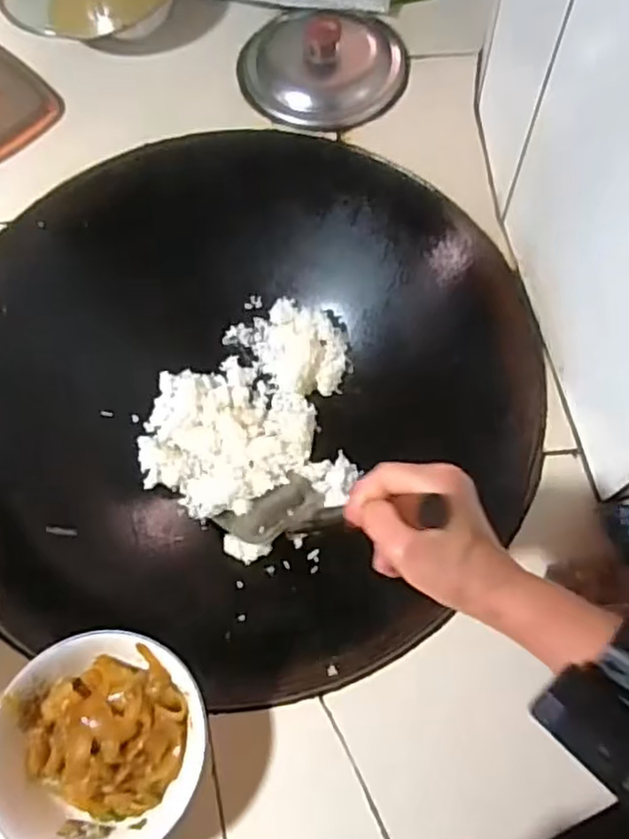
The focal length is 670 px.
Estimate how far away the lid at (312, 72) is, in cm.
74.2
